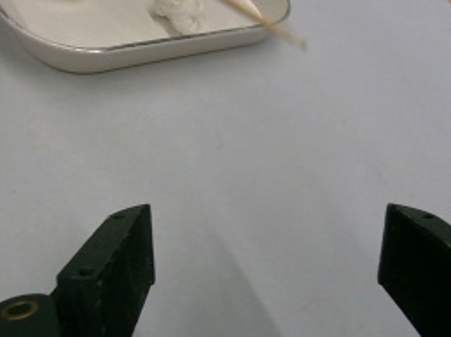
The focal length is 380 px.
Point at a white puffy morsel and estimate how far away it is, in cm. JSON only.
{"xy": [189, 16], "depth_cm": 18.5}
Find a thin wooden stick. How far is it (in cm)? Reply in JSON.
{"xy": [249, 13], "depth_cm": 22.0}
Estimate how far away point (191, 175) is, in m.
0.156
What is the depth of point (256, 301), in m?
0.139
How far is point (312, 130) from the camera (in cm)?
19.6
